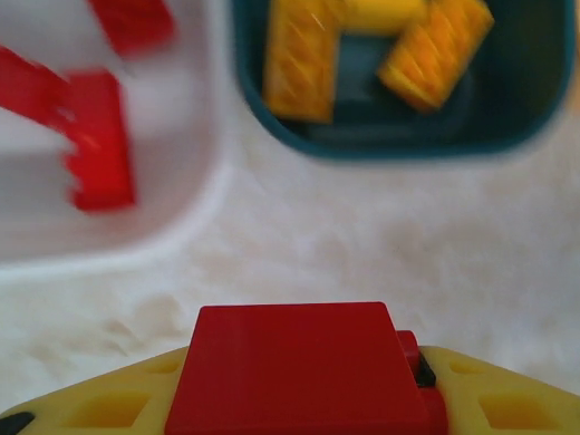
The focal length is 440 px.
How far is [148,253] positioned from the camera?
0.172 m

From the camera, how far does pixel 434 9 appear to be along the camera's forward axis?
0.231 m

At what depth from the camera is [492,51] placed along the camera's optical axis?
0.792 feet

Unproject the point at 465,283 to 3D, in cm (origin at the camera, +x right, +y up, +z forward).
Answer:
(11.0, -4.2, 27.2)

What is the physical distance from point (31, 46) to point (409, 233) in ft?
0.737

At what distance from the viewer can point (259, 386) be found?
0.227ft

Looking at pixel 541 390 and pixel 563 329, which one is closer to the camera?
pixel 541 390

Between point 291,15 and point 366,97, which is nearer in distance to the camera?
point 291,15

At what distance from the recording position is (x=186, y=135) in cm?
23.3

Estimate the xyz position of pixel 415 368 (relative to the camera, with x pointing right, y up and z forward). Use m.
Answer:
(0.023, -0.028, 0.081)

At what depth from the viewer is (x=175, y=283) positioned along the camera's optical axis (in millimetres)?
239

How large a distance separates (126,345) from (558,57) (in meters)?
0.263

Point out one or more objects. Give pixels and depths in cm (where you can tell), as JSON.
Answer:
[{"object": "white tub", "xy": [183, 218]}, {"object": "dark teal tub", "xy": [516, 105], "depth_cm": 21.8}, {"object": "red lego", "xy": [299, 385], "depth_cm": 6.9}]

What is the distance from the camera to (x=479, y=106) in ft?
0.809

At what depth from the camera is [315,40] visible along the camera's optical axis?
0.727ft

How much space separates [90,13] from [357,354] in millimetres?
221

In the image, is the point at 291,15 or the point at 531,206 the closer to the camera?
the point at 291,15

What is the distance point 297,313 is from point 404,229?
0.619 ft
